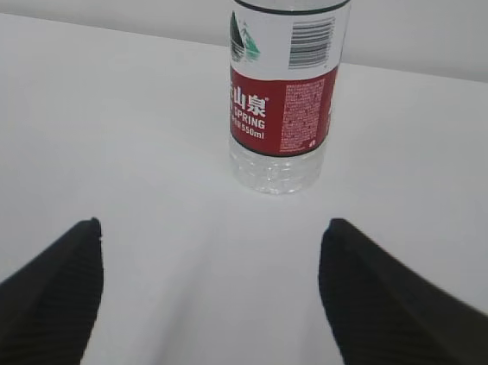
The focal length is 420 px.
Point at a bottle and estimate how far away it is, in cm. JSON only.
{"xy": [285, 76], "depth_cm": 22.1}
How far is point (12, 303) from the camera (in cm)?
7.5
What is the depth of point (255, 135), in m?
0.252
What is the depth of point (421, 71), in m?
0.413
